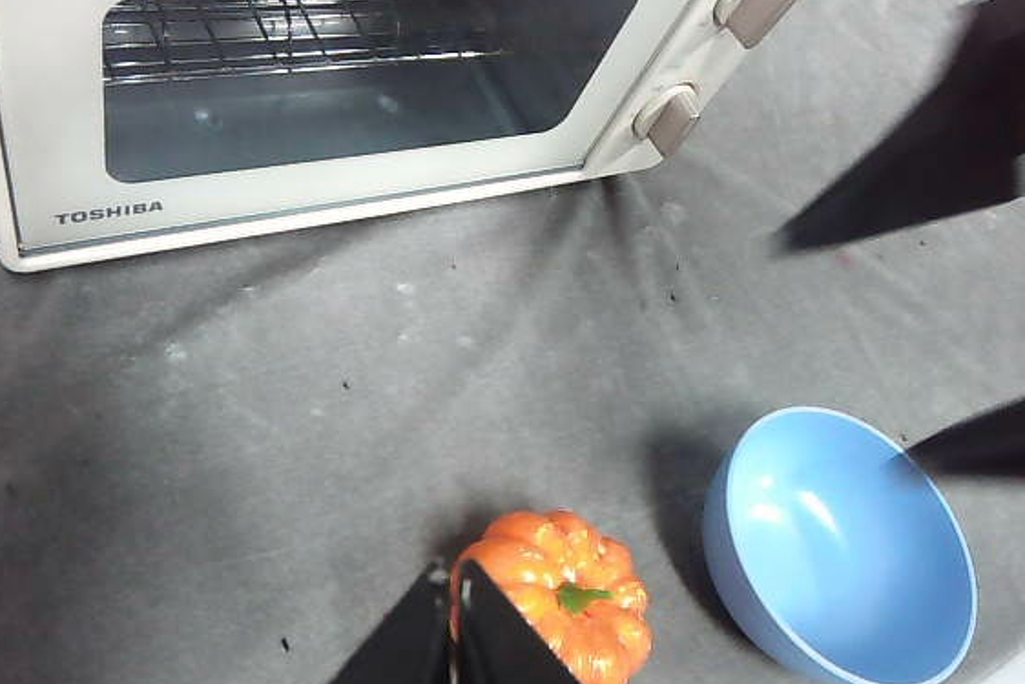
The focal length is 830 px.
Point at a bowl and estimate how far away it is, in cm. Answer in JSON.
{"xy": [843, 573], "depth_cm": 43.8}
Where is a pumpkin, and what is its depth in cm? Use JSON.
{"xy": [569, 599], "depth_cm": 31.6}
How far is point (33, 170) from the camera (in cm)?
30.0
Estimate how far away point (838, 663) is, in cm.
39.5
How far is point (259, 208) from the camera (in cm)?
38.0
